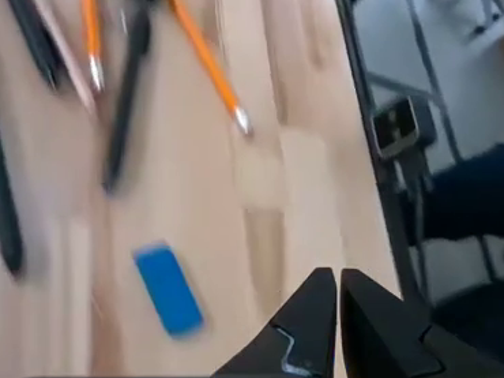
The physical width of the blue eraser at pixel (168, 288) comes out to 22 mm.
